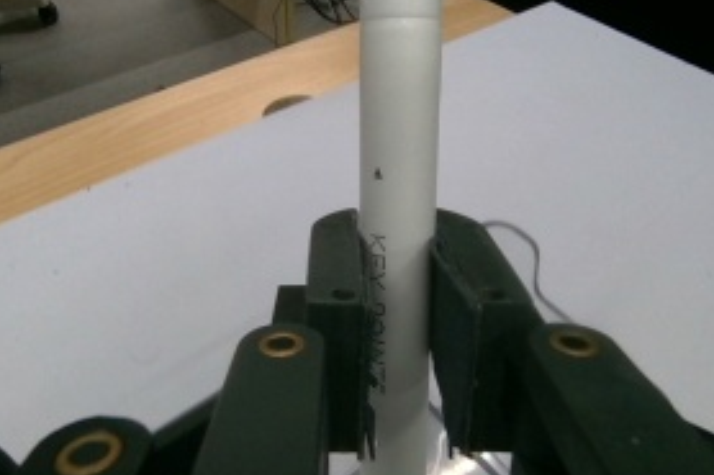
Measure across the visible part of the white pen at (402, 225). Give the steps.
Actual size ≈ 1.3 cm
Endpoints: (358, 225), (435, 226)
Size in pixels = sqrt((435 - 358)^2 + (226 - 225)^2) = 77 px
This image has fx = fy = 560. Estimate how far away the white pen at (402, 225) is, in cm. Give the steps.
Distance = focal length * actual size / size in pixels = 560 * 1.3 / 77 = 9.5 cm
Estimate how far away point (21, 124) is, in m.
1.383
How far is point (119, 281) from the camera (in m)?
0.258
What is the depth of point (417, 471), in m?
0.104
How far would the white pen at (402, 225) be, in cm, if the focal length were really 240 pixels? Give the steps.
Distance = focal length * actual size / size in pixels = 240 * 1.3 / 77 = 4.1 cm
